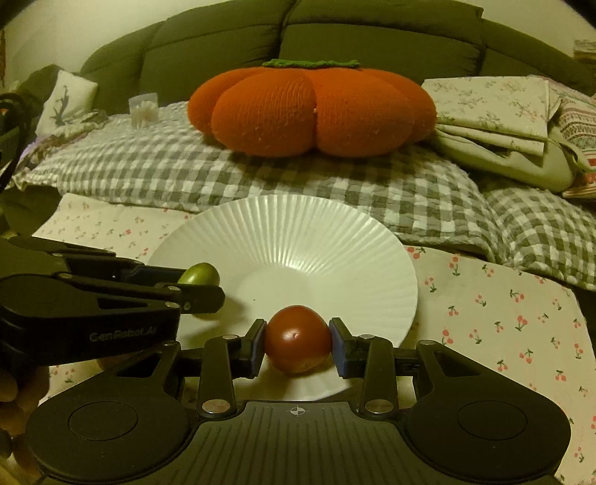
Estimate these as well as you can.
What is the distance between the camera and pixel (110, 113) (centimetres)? 82.5
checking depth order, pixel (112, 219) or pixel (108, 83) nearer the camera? pixel (112, 219)
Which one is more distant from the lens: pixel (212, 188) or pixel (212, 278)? pixel (212, 188)
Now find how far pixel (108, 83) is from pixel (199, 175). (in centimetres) 101.7
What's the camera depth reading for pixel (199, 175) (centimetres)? 32.2
